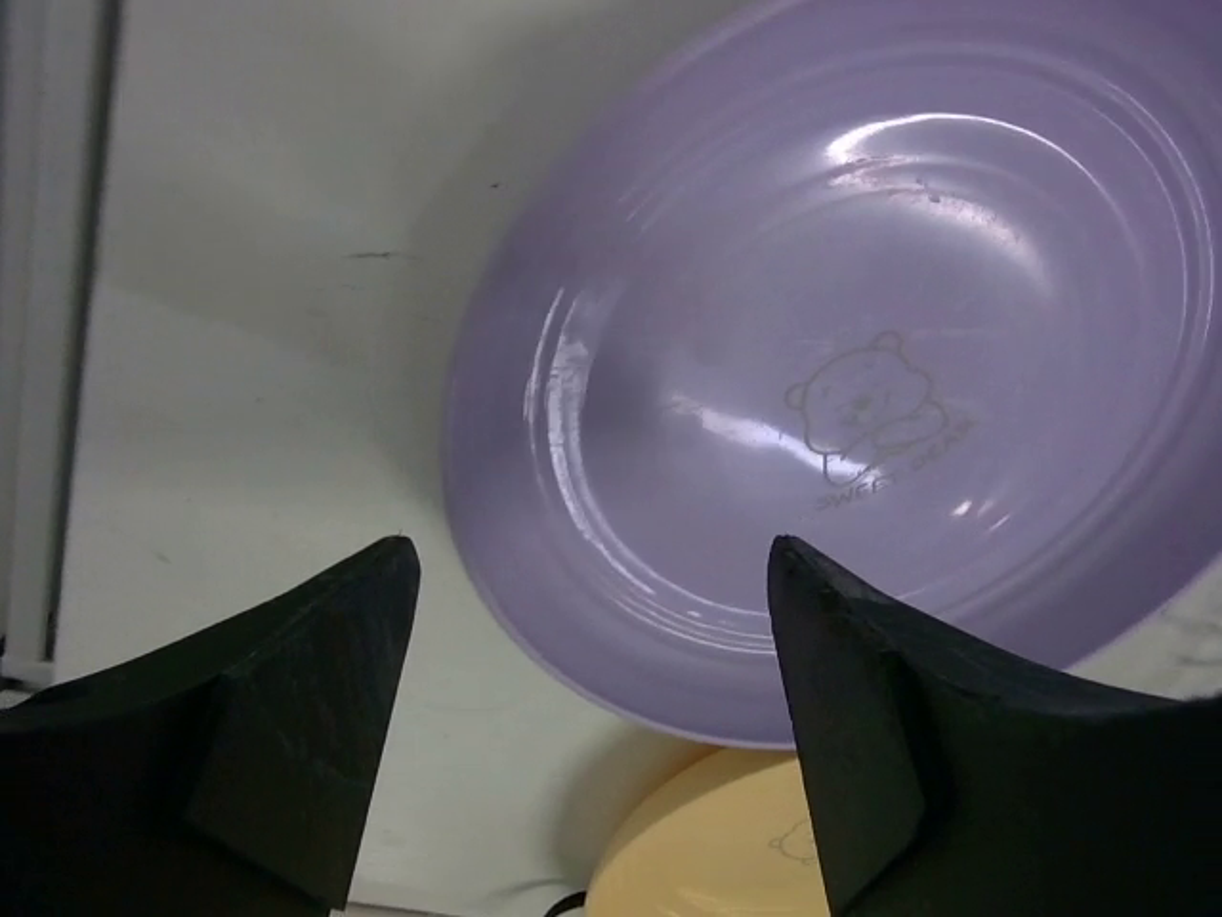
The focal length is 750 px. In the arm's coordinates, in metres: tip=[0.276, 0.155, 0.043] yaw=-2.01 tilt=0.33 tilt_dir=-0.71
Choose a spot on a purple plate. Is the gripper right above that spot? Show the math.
Purple plate: pixel (860, 363)
Where the gripper would land: (576, 433)
Offset right in the picture ≈ 0.069 m
Offset up in the picture ≈ 0.017 m
Picture right, in the arm's axes = (cos(yaw), sin(yaw)) = (cos(-2.01), sin(-2.01)) = (-0.425, -0.905)
Picture up, in the arm's axes = (-sin(yaw), cos(yaw)) = (0.905, -0.425)
Move = offset right * picture right + offset up * picture up = 0.069 * (-0.425, -0.905) + 0.017 * (0.905, -0.425) = (-0.014, -0.070) m
New position = tip + move = (0.276, 0.155) + (-0.014, -0.070) = (0.262, 0.085) m
Distance to move = sqrt((-0.014)^2 + (-0.070)^2) = 0.071 m
Lined up (within 0.02 m)? 0.071 >= 0.02, so no
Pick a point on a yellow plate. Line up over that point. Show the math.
Yellow plate: pixel (736, 851)
Where the gripper would land: (576, 433)
Offset right in the picture ≈ 0.057 m
Offset up in the picture ≈ -0.196 m
Picture right, in the arm's axes = (cos(yaw), sin(yaw)) = (cos(-2.01), sin(-2.01)) = (-0.425, -0.905)
Picture up, in the arm's axes = (-sin(yaw), cos(yaw)) = (0.905, -0.425)
Move = offset right * picture right + offset up * picture up = 0.057 * (-0.425, -0.905) + (-0.196) * (0.905, -0.425) = (-0.202, 0.032) m
New position = tip + move = (0.276, 0.155) + (-0.202, 0.032) = (0.074, 0.187) m
Distance to move = sqrt((-0.202)^2 + 0.032^2) = 0.205 m
Lined up before the move (within 0.02 m)? 0.205 >= 0.02, so no
